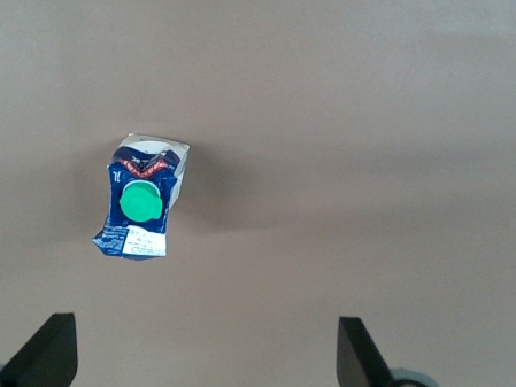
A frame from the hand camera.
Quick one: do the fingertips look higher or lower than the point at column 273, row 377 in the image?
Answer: Higher
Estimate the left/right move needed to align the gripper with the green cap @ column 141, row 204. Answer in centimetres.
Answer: 6.8 centimetres left
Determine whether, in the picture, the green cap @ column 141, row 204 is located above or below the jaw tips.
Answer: Above
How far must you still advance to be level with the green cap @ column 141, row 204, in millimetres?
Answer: About 204 millimetres
